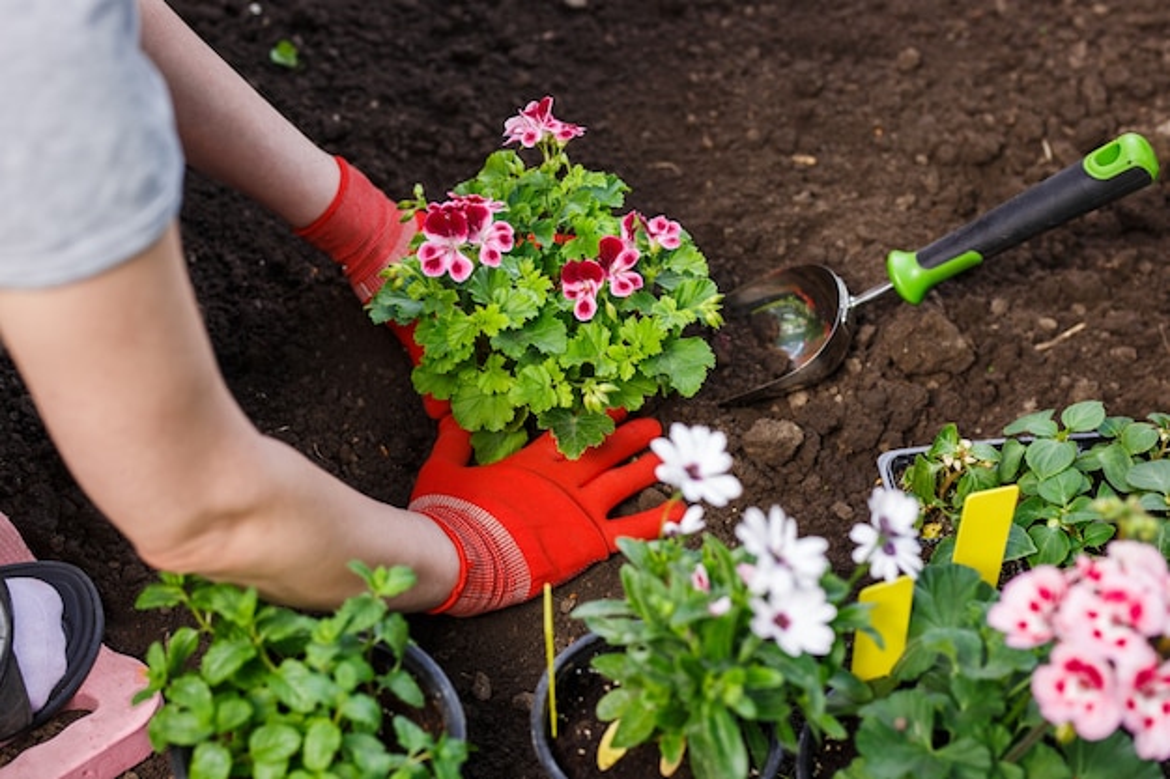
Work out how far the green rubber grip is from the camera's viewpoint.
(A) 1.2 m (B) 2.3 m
A

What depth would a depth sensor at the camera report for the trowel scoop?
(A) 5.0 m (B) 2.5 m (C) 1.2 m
C

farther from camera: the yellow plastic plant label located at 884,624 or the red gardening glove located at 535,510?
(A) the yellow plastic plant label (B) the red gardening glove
B

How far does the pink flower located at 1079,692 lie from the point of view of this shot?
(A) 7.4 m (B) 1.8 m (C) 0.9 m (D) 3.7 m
C

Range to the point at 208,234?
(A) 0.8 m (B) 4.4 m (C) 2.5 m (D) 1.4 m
D

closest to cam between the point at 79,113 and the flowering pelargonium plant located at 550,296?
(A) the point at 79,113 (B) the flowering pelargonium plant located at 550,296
A

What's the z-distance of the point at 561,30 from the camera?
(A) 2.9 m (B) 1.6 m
B

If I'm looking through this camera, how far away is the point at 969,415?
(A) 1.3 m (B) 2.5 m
A

